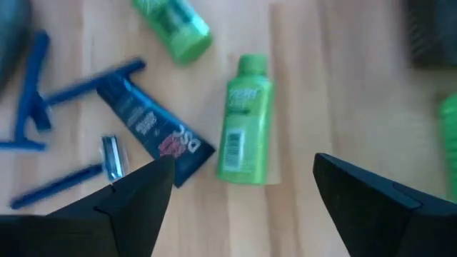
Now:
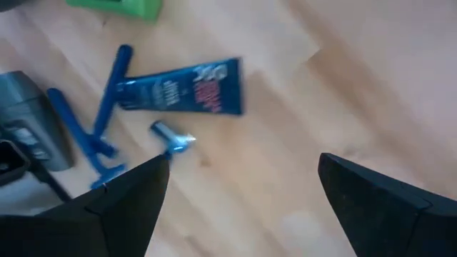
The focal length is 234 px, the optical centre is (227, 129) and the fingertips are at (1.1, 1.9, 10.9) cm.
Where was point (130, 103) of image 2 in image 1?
[110, 98]
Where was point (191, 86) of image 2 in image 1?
[166, 134]
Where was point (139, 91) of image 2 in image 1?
[125, 98]
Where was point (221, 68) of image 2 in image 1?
[195, 144]
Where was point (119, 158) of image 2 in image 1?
[47, 137]
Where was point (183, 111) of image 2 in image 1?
[143, 144]
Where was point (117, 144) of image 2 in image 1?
[57, 124]
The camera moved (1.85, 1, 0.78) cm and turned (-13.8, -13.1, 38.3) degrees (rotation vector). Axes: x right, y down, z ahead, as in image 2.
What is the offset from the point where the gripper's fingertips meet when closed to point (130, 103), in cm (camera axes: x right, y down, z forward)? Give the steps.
Same point in image 1: (110, 98)
Lens distortion: small
Without the rotation = (110, 98) rotated by (13.8, 13.1, -38.3) degrees = (154, 107)
Parallax in x = 154 - 130 = 24 px
Pixels from centre = 154 - 227 = -73 px
Depth = (focal length × move right - pixels from centre × move ahead) / parallax = (234 × 1.85 - (-73) × 0.78) / 24 = (432.9 - (-56.94)) / 24 = 489.84 / 24 = 20.4 cm
Right of the camera ≈ -8.6 cm
Down from the camera ≈ -2.2 cm
Offset = (right, down, depth) - fingertips = (-8.6, -2.2, 20.4) - (1.1, 1.9, 10.9) = (-9.7, -4.1, 9.5) cm
If I closed now, would that point be between the fingertips? no
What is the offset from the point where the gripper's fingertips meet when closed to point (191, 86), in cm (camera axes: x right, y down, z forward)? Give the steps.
Same point in image 1: (166, 134)
Lens distortion: small
Without the rotation = (166, 134) rotated by (13.8, 13.1, -38.3) degrees = (215, 101)
Parallax in x = 215 - 191 = 24 px
Pixels from centre = 215 - 227 = -12 px
Depth = (focal length × move right - pixels from centre × move ahead) / parallax = (234 × 1.85 - (-12) × 0.78) / 24 = (432.9 - (-9.36)) / 24 = 442.26 / 24 = 18.4 cm
Right of the camera = (x - centre x) × depth / focal length = (191 - 227) × 18.4 / 234 = -2.8 cm
Down from the camera = (y - centre y) × depth / focal length = (86 - 129) × 18.4 / 234 = -3.4 cm
Offset = (right, down, depth) - fingertips = (-2.8, -3.4, 18.4) - (1.1, 1.9, 10.9) = (-3.9, -5.3, 7.5) cm
If I closed now, would that point be between the fingertips? no
